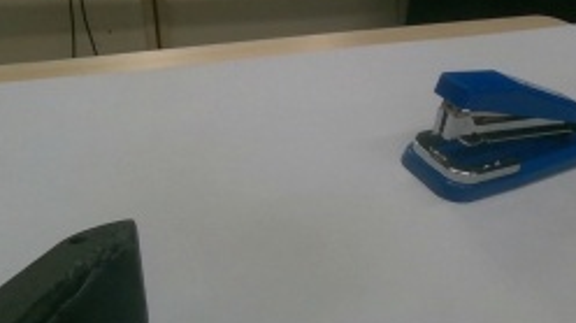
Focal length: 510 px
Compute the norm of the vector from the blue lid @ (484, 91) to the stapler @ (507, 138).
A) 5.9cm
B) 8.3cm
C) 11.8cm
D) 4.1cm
D

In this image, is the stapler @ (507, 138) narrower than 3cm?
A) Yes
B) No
B

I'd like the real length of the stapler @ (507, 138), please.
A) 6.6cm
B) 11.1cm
B

